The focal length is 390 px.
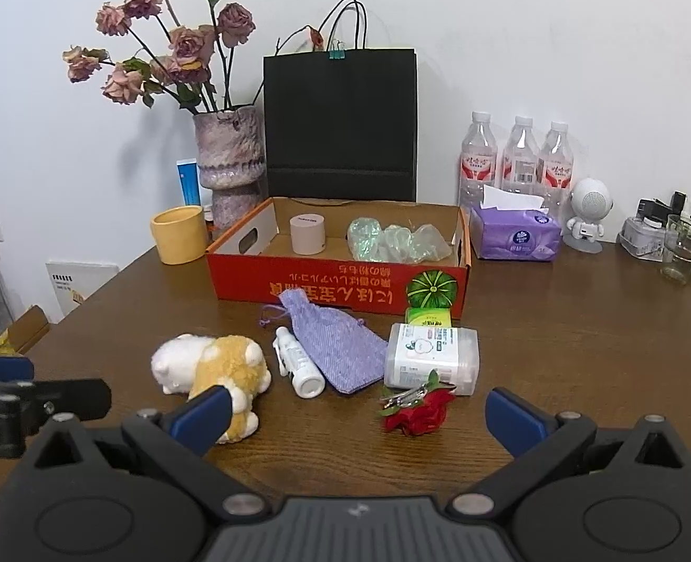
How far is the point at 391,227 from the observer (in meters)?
0.60

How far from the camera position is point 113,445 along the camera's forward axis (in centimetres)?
7.2

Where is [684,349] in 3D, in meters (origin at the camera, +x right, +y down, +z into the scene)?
(0.433, 0.082, 0.354)

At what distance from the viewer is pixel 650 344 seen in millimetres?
373

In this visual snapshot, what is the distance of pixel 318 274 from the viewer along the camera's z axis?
0.45 metres

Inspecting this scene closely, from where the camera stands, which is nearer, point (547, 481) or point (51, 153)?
point (547, 481)

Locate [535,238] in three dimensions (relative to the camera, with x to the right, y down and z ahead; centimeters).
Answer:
(29.5, -6.8, 55.6)

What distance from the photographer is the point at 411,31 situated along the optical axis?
585mm

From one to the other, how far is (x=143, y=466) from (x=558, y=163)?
703 millimetres

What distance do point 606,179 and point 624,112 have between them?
14.1 centimetres

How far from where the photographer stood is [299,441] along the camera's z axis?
302 millimetres

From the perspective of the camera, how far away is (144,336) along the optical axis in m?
0.44

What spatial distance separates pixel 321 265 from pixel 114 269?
0.86 m

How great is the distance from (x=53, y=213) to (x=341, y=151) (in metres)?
1.00

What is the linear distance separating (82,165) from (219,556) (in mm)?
1154

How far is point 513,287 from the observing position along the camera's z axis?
0.51 m

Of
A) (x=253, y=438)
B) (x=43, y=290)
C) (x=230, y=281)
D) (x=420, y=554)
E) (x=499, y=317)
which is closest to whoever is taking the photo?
(x=420, y=554)

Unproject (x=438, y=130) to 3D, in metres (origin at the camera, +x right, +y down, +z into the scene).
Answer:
(0.168, -0.277, 0.664)

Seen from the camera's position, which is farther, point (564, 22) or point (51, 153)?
point (51, 153)

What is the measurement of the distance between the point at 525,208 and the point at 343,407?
0.45m

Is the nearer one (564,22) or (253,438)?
(253,438)

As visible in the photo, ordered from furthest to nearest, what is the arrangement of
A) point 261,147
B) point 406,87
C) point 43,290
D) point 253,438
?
point 43,290 → point 261,147 → point 406,87 → point 253,438

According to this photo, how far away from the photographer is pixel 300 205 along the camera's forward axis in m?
0.66
